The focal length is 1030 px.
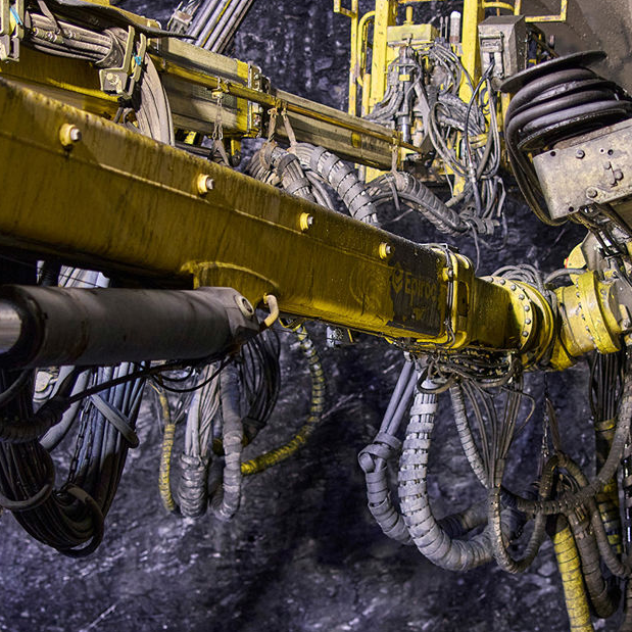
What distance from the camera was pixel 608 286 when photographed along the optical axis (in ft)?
12.6

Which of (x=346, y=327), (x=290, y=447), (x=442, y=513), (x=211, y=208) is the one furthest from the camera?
(x=442, y=513)

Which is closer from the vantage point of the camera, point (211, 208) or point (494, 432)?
point (211, 208)

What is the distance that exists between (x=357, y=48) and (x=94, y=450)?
3.88 m

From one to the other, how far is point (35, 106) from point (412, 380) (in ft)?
11.7

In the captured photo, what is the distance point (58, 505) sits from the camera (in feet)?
9.64

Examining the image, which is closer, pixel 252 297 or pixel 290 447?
pixel 252 297

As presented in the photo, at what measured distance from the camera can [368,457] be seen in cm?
475

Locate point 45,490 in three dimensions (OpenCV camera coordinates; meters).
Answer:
(-0.68, 0.44, 2.60)

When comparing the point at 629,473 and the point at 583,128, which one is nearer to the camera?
the point at 583,128

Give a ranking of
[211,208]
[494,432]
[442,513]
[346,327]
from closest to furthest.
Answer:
[211,208]
[346,327]
[494,432]
[442,513]

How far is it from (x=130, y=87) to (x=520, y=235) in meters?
4.05

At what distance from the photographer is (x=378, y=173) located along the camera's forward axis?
19.0ft

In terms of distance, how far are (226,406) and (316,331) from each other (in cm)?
228

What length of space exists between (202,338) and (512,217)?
16.2 ft

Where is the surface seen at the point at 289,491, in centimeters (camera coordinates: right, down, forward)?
(-17, 115, 673)

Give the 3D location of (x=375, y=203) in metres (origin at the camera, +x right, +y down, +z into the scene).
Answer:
(0.29, -0.55, 5.11)

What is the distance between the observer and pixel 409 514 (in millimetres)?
4385

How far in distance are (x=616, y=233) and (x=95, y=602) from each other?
453 centimetres

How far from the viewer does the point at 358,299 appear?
2.66 metres

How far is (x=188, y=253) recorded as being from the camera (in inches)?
81.2

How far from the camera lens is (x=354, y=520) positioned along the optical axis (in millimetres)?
6667

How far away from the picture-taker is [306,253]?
243 centimetres
